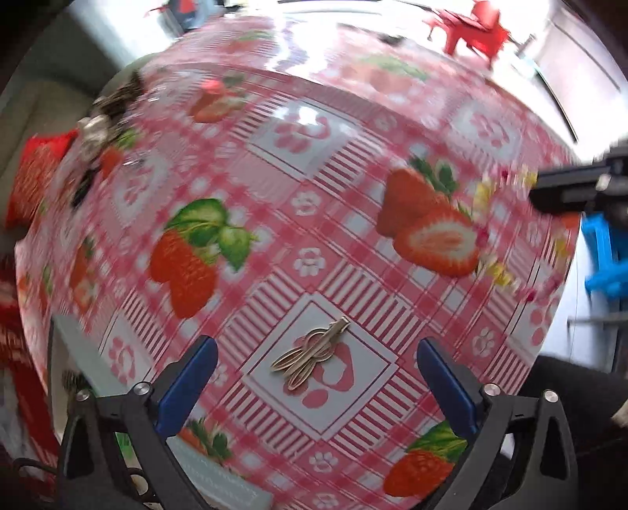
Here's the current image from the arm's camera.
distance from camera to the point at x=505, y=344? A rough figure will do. Around 13 centimetres.
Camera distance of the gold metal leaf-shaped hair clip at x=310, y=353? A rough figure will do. Roughly 14 centimetres.
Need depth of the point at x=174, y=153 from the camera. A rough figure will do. Approximately 19 centimetres.
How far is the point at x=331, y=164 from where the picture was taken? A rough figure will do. The camera is 17 centimetres from the point at x=331, y=164.
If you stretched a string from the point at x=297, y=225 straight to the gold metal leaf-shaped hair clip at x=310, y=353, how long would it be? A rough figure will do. About 8 centimetres.
